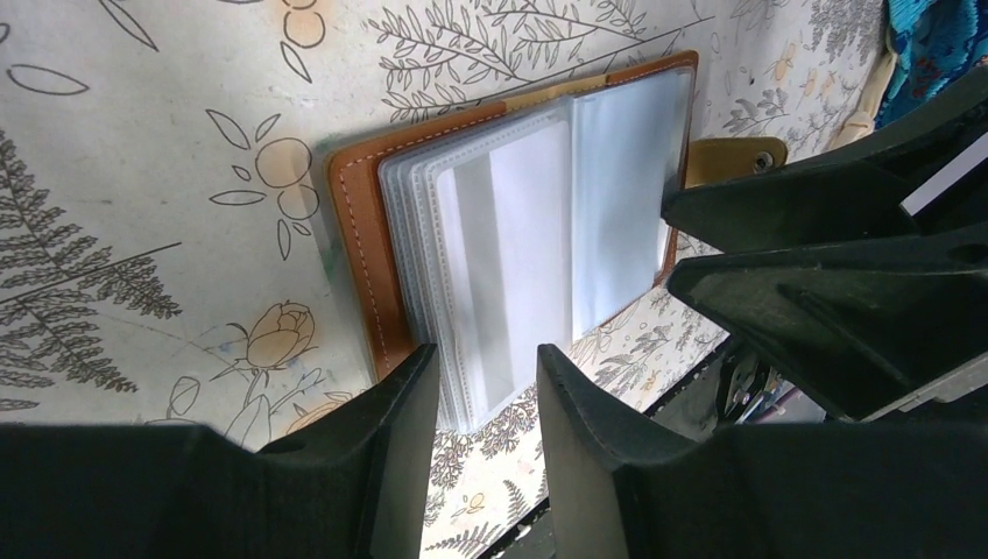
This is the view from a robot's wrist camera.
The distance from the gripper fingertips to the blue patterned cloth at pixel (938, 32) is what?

431 millimetres.

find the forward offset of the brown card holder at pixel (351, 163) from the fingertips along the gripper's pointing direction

18 millimetres.

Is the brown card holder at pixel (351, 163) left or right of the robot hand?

Left.

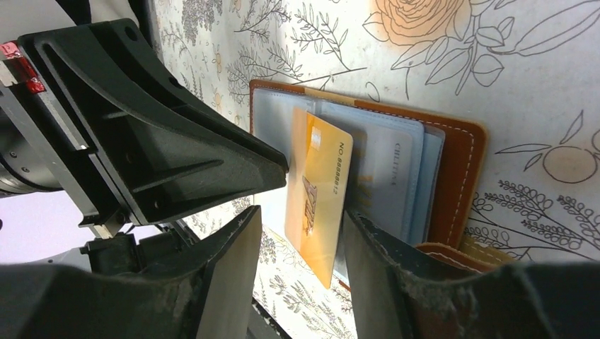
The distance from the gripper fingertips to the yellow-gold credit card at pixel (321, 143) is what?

34 millimetres.

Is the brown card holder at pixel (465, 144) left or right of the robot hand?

Right.

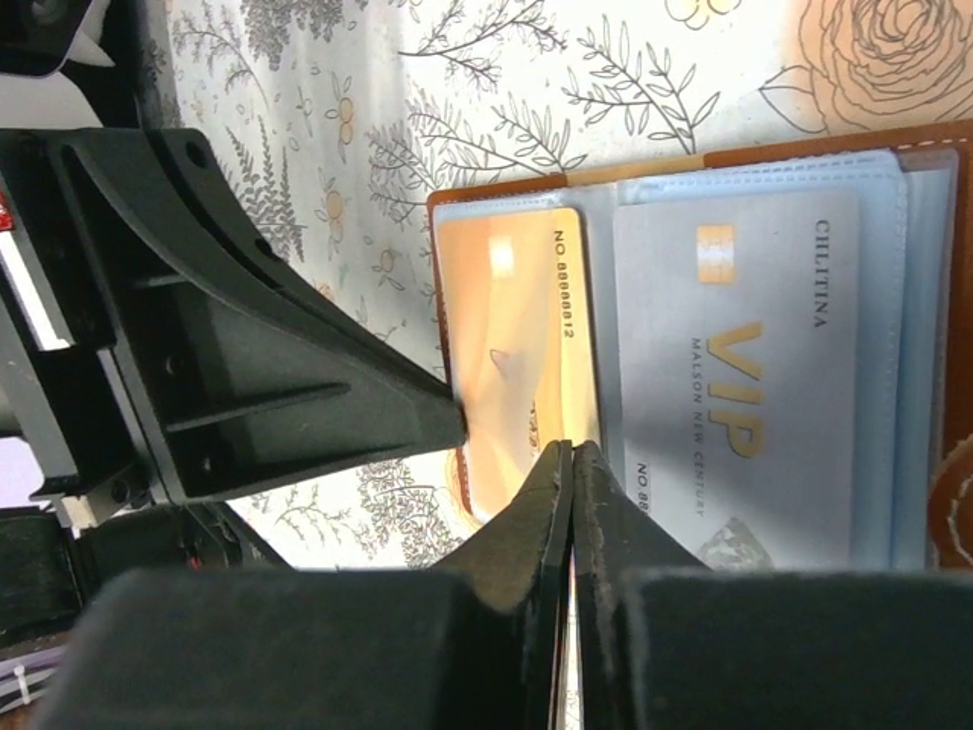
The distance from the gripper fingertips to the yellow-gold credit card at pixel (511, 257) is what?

51 millimetres.

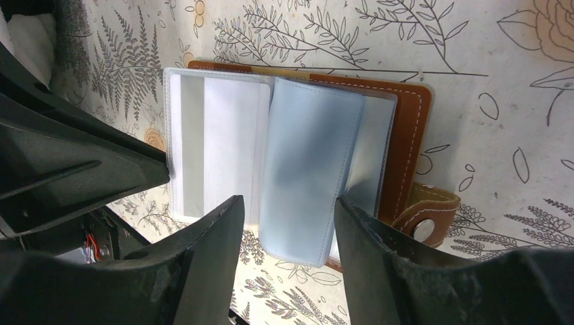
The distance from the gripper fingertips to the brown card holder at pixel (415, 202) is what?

60 millimetres.

